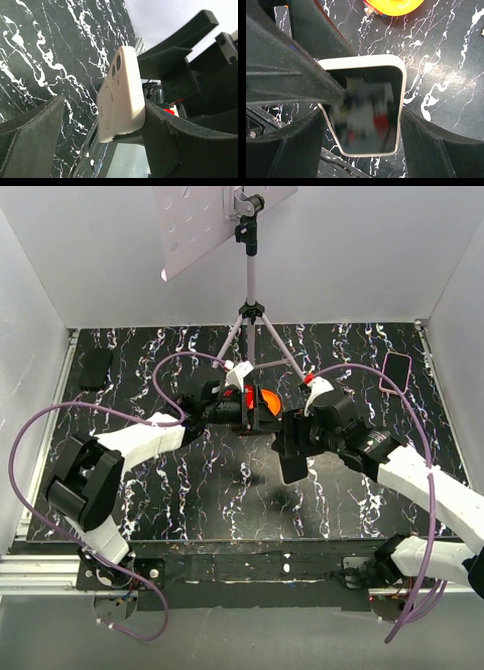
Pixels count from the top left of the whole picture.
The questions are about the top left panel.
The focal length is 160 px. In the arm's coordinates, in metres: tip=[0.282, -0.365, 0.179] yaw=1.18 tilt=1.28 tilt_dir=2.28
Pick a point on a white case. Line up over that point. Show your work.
White case: at (124, 95)
Going straight down, the gripper lands at: (99, 99)
Error right in the picture: about -0.004 m
Error up in the picture: about 0.004 m
Picture right, in the arm's axes = (cos(yaw), sin(yaw)) = (cos(1.18), sin(1.18)) = (0.381, 0.925)
Picture up, in the arm's axes = (-sin(yaw), cos(yaw)) = (-0.925, 0.381)
Move = error right * picture right + error up * picture up = -0.004 * (0.381, 0.925) + 0.004 * (-0.925, 0.381) = (-0.005, -0.002) m
Target = tip + move = (0.282, -0.365) + (-0.005, -0.002) = (0.277, -0.367) m
Distance to move = sqrt((-0.005)^2 + (-0.002)^2) = 0.005 m
Lined up before moving (within 0.02 m)? 0.005 < 0.02, so yes
